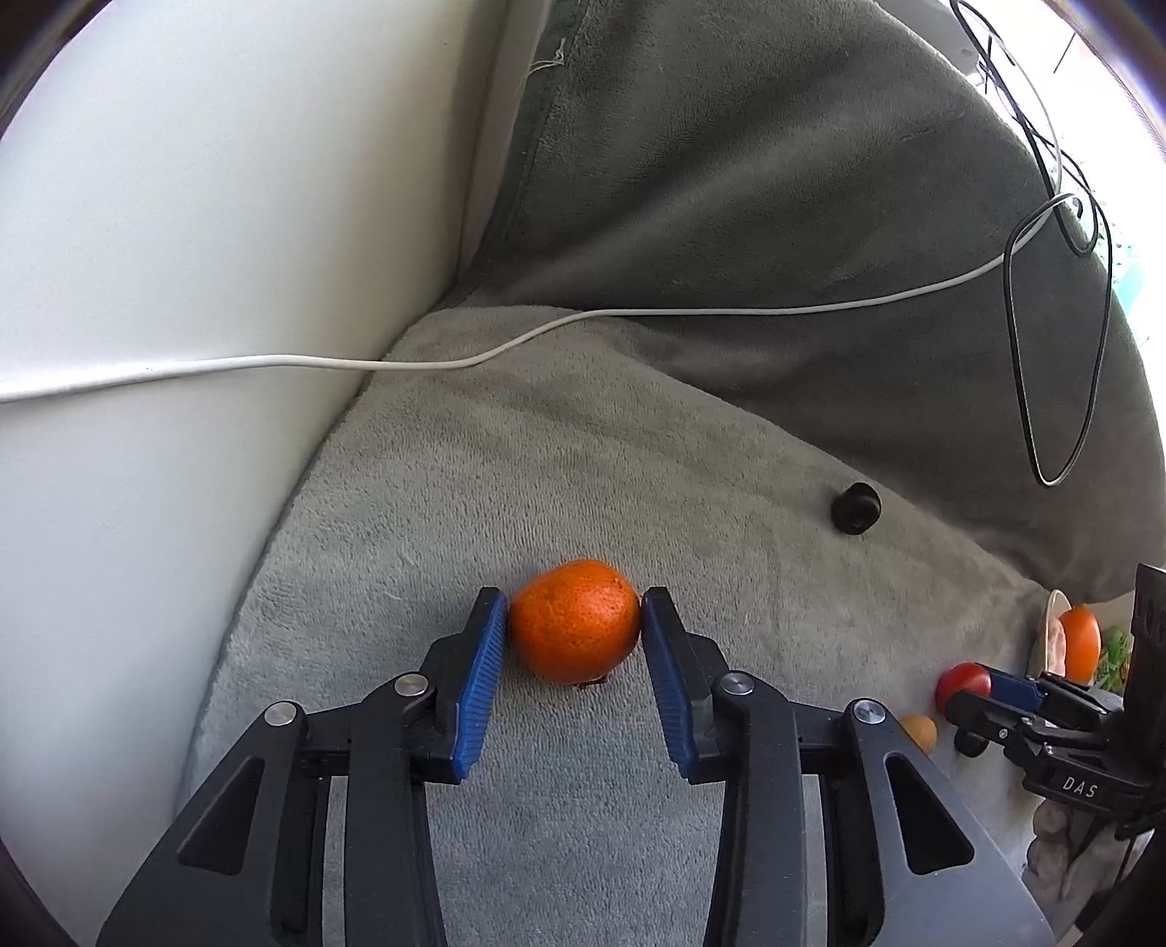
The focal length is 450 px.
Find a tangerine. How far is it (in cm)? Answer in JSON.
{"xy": [576, 630], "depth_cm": 10.8}
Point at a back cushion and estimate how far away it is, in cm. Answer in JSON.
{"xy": [765, 183], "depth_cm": 13.5}
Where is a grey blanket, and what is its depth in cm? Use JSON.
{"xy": [583, 452], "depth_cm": 16.3}
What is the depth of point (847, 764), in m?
0.056
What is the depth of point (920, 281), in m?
0.144
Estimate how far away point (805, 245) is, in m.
0.156
